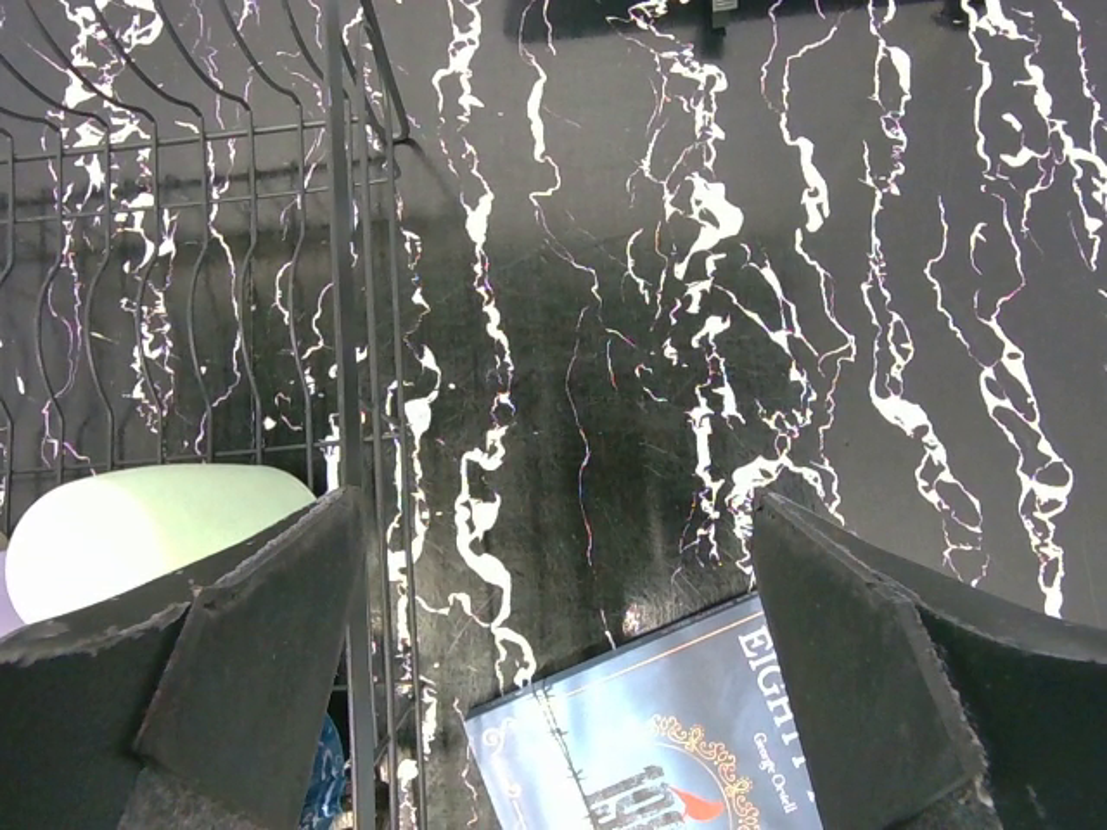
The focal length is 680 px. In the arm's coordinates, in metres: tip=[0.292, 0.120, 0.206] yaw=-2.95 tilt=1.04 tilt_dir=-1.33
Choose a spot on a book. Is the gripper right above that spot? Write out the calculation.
Book: pixel (670, 730)
Where the gripper would land: (590, 526)
Error right in the picture ≈ 0.036 m
Error up in the picture ≈ -0.094 m
Picture right, in the arm's axes = (cos(yaw), sin(yaw)) = (cos(-2.95), sin(-2.95)) = (-0.982, -0.190)
Picture up, in the arm's axes = (-sin(yaw), cos(yaw)) = (0.190, -0.982)
Move = error right × picture right + error up × picture up = 0.036 × (-0.982, -0.190) + (-0.094) × (0.190, -0.982) = (-0.053, 0.085) m
Target = tip + move = (0.292, 0.120) + (-0.053, 0.085) = (0.239, 0.205) m
Distance to move = √((-0.053)² + 0.085²) = 0.100 m
Lined up (within 0.02 m)? 0.100 ≥ 0.02, so no
